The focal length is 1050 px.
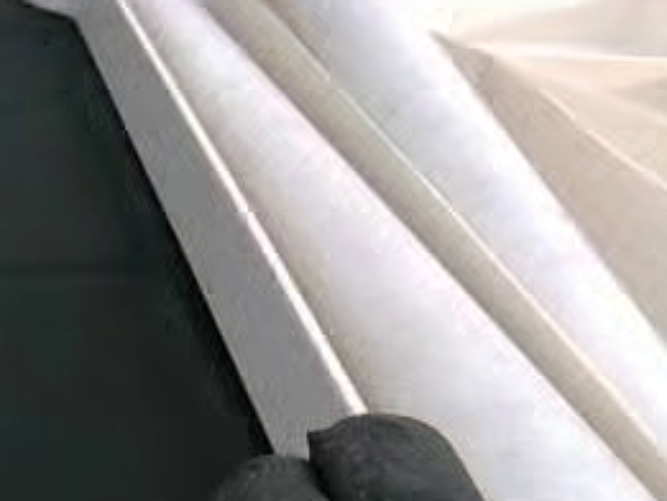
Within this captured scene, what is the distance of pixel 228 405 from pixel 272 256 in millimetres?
38

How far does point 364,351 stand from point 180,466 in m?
0.050

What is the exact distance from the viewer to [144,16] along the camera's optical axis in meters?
0.320

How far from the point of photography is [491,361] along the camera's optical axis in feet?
0.540

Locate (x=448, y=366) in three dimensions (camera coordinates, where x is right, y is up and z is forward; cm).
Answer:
(1.8, -1.9, 16.6)

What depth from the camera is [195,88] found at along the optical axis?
0.887 feet

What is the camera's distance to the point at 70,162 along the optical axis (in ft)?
0.996

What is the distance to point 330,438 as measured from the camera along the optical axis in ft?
0.291

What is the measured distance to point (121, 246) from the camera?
26.8 centimetres

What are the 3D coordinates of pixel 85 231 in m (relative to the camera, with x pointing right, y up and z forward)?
(-0.066, 0.005, 0.273)

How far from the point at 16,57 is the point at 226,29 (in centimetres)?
9.4

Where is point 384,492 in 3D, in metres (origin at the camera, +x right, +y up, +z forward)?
(0.004, -0.018, 0.076)

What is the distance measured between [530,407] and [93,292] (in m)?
0.131

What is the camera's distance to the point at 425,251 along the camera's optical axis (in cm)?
20.2

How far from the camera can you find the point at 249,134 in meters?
0.247

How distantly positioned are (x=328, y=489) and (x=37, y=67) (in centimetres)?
30.5

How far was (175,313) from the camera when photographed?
24.5 centimetres
